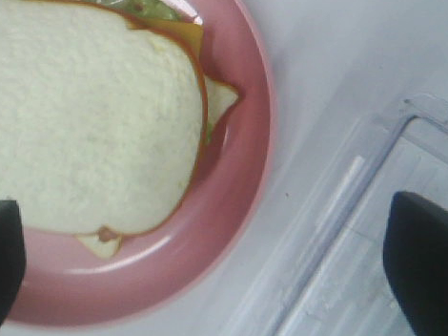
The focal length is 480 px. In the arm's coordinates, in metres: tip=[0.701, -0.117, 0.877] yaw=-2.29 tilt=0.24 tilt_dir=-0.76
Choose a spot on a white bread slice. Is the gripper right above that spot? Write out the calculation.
White bread slice: pixel (68, 112)
Where the gripper would land: (193, 150)
Error right in the picture: about -0.055 m
Error up in the picture: about 0.017 m
Picture right, in the arm's axes = (cos(yaw), sin(yaw)) = (cos(-2.29), sin(-2.29)) = (-0.659, -0.752)
Picture up, in the arm's axes = (-sin(yaw), cos(yaw)) = (0.752, -0.659)
Move = error right * picture right + error up * picture up = -0.055 * (-0.659, -0.752) + 0.017 * (0.752, -0.659) = (0.049, 0.030) m
Target = tip + move = (0.701, -0.117) + (0.049, 0.030) = (0.750, -0.087) m
Distance to move = sqrt(0.049^2 + 0.030^2) = 0.057 m
Lined up (within 0.02 m)? 0.057 >= 0.02, so no
